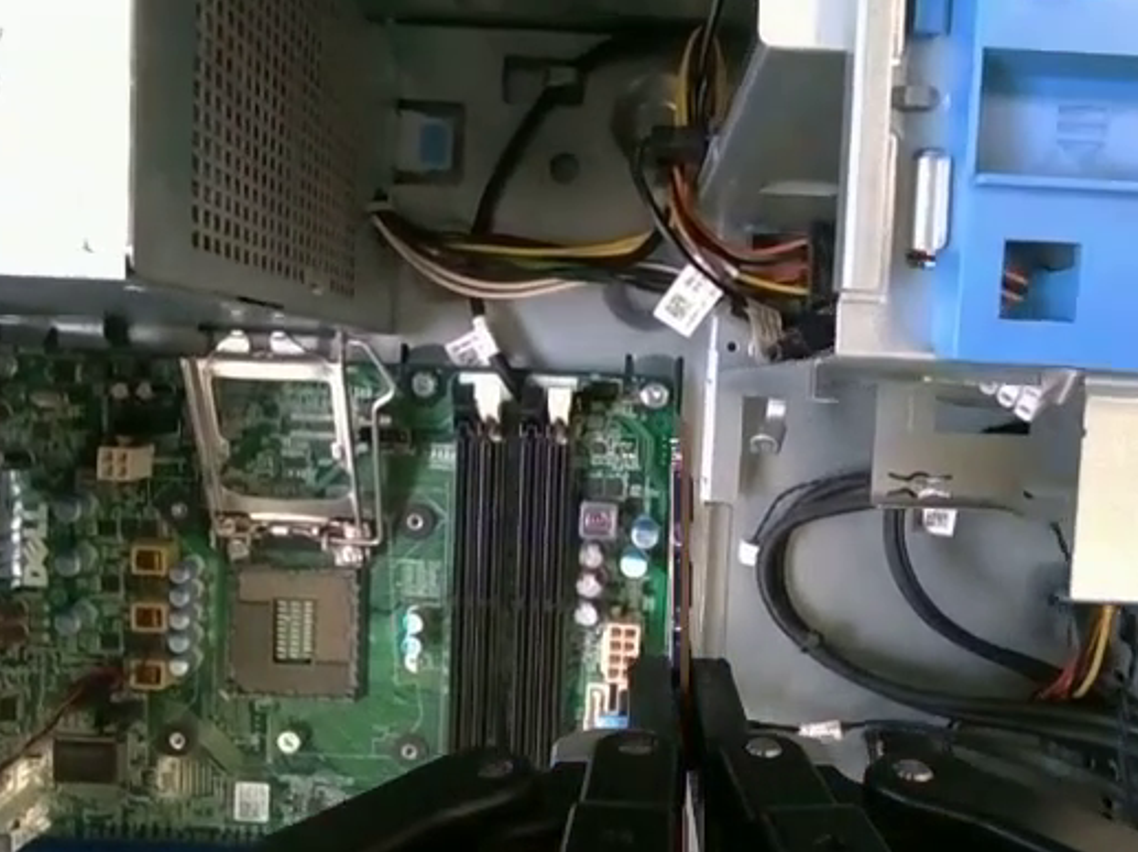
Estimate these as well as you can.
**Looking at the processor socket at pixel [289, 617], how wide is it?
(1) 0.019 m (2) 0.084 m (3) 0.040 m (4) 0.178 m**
(3)

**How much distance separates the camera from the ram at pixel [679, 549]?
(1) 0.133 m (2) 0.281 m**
(2)

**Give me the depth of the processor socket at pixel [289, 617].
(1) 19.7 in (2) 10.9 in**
(2)

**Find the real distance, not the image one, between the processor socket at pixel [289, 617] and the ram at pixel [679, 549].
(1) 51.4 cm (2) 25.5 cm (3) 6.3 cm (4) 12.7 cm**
(4)

